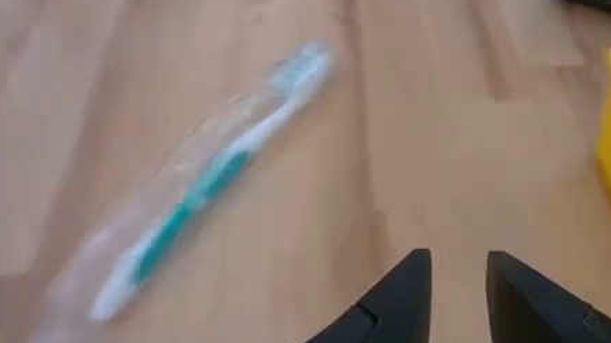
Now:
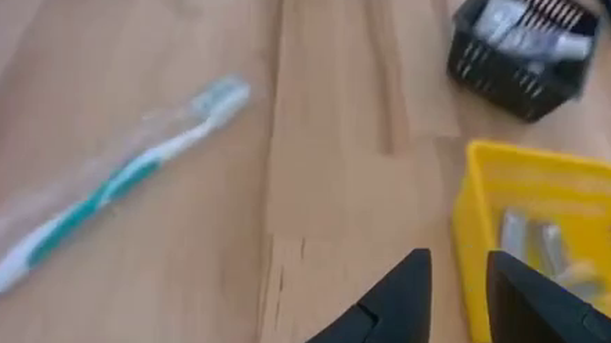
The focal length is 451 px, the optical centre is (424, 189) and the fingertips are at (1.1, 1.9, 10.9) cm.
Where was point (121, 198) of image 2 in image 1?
[216, 197]
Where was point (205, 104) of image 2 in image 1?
[286, 79]
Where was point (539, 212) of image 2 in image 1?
out of view
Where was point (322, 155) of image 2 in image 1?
[423, 113]
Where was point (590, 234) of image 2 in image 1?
out of view
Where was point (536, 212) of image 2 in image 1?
out of view
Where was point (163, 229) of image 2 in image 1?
[265, 223]
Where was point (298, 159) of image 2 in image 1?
[397, 122]
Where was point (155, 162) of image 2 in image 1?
[245, 152]
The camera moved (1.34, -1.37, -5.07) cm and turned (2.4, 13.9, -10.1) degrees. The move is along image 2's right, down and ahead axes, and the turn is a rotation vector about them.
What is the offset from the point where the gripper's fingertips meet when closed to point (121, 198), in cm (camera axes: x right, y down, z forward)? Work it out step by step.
In image 1: (216, 197)
Lens distortion: small
Without the rotation = (216, 197) rotated by (-2.4, -13.9, 10.1) degrees = (64, 165)
Shift in x = 64 - 121 = -57 px
Pixels from centre = 64 - 424 = -360 px
Depth = (focal length × move right - pixels from centre × move ahead) / shift = (451 × 1.34 - (-360) × (-5.07)) / (-57) = (604.34 - 1825.2) / (-57) = -1220.86 / (-57) = 21.4 cm
Right of the camera ≈ -14.6 cm
Down from the camera ≈ 0.4 cm
Offset = (right, down, depth) - fingertips = (-14.6, 0.4, 21.4) - (1.1, 1.9, 10.9) = (-15.7, -1.5, 10.5) cm
Between the fingers? no
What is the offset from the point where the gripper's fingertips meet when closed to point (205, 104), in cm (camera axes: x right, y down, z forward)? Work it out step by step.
In image 1: (286, 79)
Lens distortion: small
Without the rotation = (286, 79) rotated by (-2.4, -13.9, 10.1) degrees = (180, 53)
Shift in y = 53 - 104 = -51 px
Pixels from centre = 53 - 189 = -136 px
Depth = (focal length × move down - pixels from centre × move ahead) / shift = (451 × (-1.37) - (-136) × (-5.07)) / (-51) = (-617.87 - 689.52) / (-51) = -1307.39 / (-51) = 25.6 cm
Right of the camera = (x - centre x) × depth / focal length = (205 - 424) × 25.6 / 451 = -12.4 cm
Down from the camera = (y - centre y) × depth / focal length = (104 - 189) × 25.6 / 451 = -4.8 cm
Offset = (right, down, depth) - fingertips = (-12.4, -4.8, 25.6) - (1.1, 1.9, 10.9) = (-13.5, -6.7, 14.7) cm
Between the fingers? no
